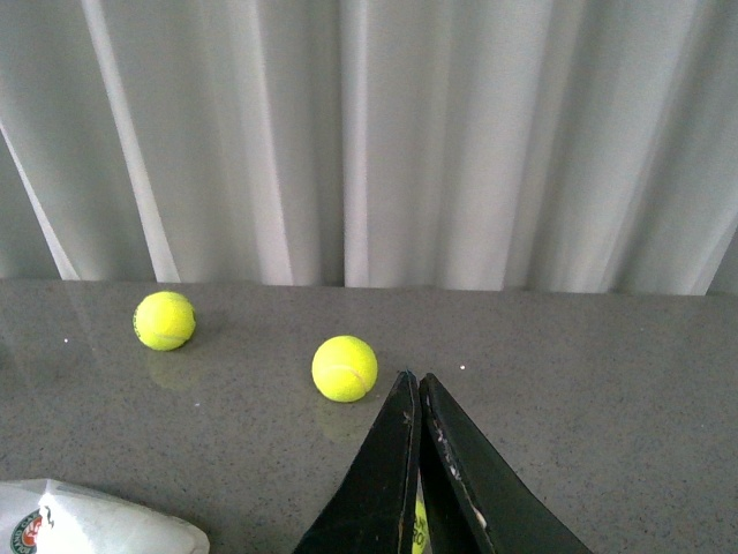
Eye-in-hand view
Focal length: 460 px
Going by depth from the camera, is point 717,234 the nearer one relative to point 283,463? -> no
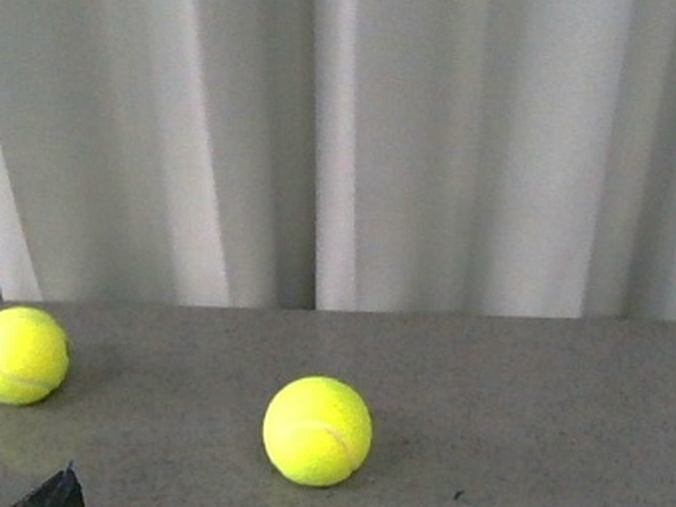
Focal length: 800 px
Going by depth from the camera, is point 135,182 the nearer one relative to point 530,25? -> no
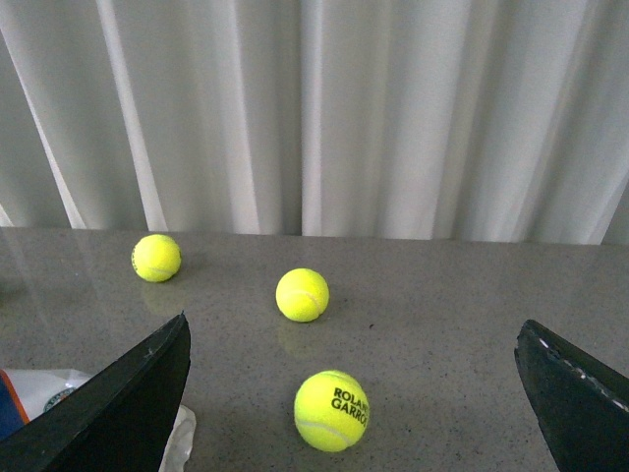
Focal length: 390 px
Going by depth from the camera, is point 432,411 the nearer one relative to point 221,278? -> yes
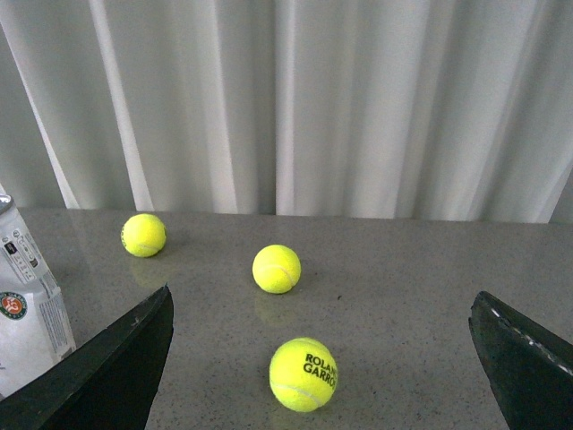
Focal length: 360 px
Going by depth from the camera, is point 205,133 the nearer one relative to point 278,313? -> no
